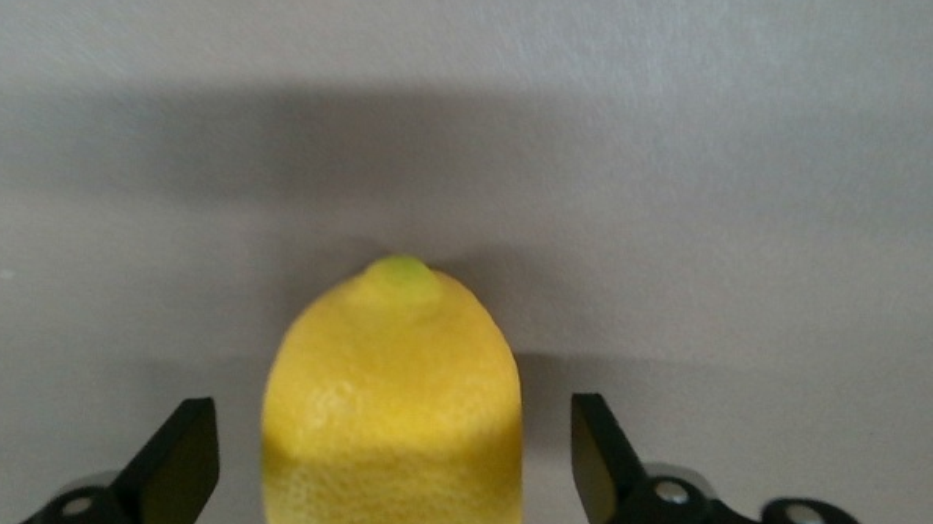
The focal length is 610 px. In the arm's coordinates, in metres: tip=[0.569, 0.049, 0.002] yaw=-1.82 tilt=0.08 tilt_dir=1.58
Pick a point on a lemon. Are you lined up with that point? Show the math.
Lemon: at (393, 396)
Spot straight below the gripper: (394, 406)
Error right in the picture ≈ 0.006 m
Error up in the picture ≈ 0.022 m
Picture right, in the arm's axes = (cos(yaw), sin(yaw)) = (cos(-1.82), sin(-1.82)) = (-0.247, -0.969)
Picture up, in the arm's axes = (-sin(yaw), cos(yaw)) = (0.969, -0.247)
Move = error right × picture right + error up × picture up = 0.006 × (-0.247, -0.969) + 0.022 × (0.969, -0.247) = (0.020, -0.011) m
Target = tip + move = (0.569, 0.049) + (0.020, -0.011) = (0.589, 0.038) m
Length of the move = √(0.020² + (-0.011)²) = 0.023 m
Lined up (within 0.02 m)? 0.023 ≥ 0.02, so no
